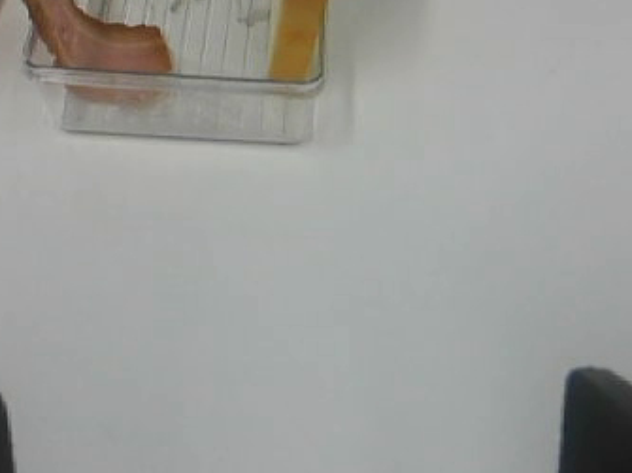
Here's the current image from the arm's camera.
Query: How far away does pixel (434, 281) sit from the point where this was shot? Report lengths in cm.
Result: Close to 41.1 centimetres.
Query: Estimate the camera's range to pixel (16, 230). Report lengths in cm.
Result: Estimated at 41.3 centimetres.
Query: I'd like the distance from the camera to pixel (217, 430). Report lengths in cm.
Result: Depth: 37.2 centimetres.
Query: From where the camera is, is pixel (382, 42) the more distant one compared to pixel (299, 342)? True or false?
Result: True.
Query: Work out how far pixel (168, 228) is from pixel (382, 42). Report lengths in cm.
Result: 15.1 centimetres
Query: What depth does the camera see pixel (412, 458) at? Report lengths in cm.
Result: It's 37.1 centimetres away.
